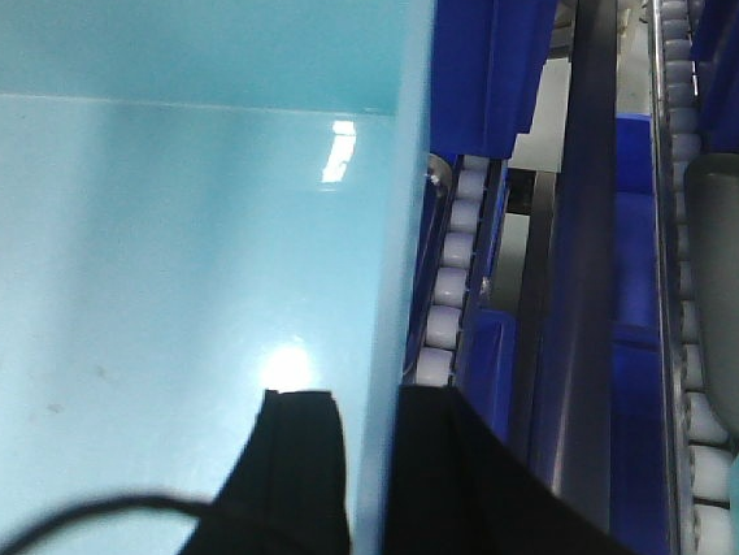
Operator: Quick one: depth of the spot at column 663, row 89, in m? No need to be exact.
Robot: 0.62 meters or so.
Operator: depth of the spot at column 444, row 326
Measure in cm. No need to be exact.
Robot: 48 centimeters.
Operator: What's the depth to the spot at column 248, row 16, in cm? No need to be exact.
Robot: Somewhere near 21 centimeters.
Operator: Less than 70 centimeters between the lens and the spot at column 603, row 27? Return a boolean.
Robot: true
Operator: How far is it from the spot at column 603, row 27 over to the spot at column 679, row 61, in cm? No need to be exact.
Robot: 13 centimeters or so.
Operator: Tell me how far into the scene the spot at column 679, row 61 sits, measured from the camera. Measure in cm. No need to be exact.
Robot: The camera is 64 centimeters from the spot at column 679, row 61.
